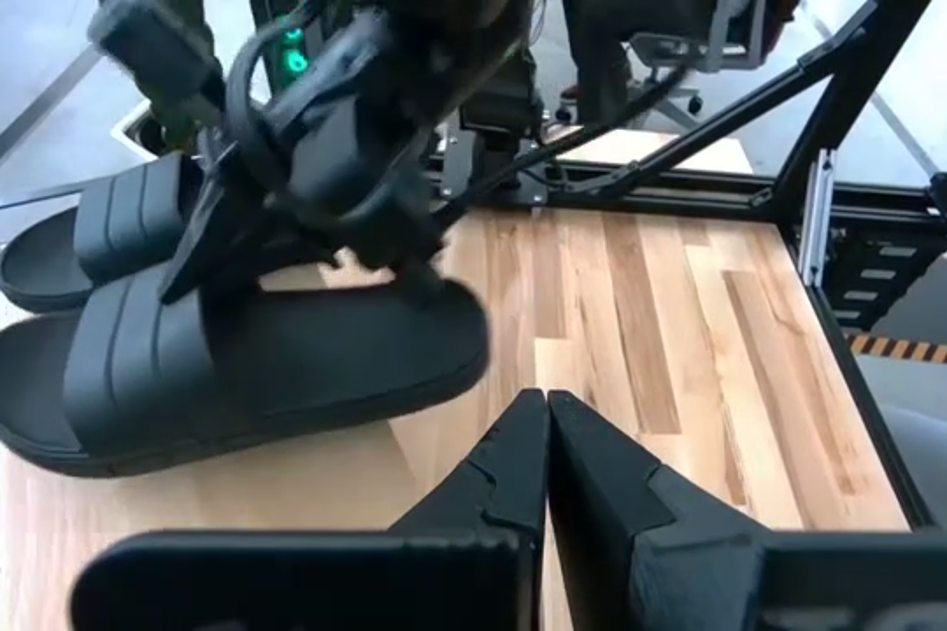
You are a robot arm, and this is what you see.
> Give me the side offset to the matte black slide sandal at (132, 386), measured from the fingertips. Report lengths in centimetres.
About 16.1 cm to the left, I think.
> What is the projected distance from the fingertips to the matte black slide sandal at (132, 386) along the approach direction, in centimetres?
I'd say 10.9 cm.
